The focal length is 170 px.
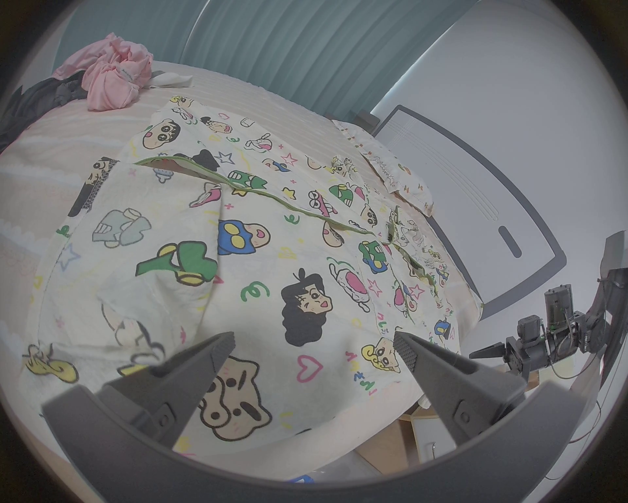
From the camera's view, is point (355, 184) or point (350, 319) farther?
point (355, 184)

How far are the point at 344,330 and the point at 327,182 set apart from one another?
0.788 feet

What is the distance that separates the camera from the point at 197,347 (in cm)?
6.3

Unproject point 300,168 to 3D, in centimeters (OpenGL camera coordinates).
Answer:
(-2.1, 14.1, -27.0)

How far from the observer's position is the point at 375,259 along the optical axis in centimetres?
22.7

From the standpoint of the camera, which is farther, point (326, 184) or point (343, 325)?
point (326, 184)

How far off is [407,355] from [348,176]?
1.137ft

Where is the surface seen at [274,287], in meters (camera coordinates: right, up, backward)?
(-0.029, -0.027, -0.126)

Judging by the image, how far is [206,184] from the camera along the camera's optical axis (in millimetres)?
139

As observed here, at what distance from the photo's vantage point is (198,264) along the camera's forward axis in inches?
3.91

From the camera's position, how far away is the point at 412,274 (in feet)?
0.837

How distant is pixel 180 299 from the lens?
0.273ft

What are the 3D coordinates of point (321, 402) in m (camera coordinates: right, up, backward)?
(0.006, -0.104, -0.092)

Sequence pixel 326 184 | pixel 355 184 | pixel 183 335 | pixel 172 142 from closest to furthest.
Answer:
pixel 183 335 → pixel 172 142 → pixel 326 184 → pixel 355 184

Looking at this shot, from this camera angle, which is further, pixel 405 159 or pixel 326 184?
pixel 405 159

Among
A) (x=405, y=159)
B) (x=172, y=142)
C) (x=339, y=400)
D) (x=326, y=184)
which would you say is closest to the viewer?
(x=339, y=400)

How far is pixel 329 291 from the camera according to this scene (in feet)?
0.508

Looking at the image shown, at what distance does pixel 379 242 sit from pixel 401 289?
7.8 cm

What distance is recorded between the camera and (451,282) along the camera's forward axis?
17.63 inches

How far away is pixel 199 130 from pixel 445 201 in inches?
40.07

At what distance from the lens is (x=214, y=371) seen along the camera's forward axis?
6.6cm

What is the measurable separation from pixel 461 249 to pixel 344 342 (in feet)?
2.783

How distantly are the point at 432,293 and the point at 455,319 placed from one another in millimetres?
99
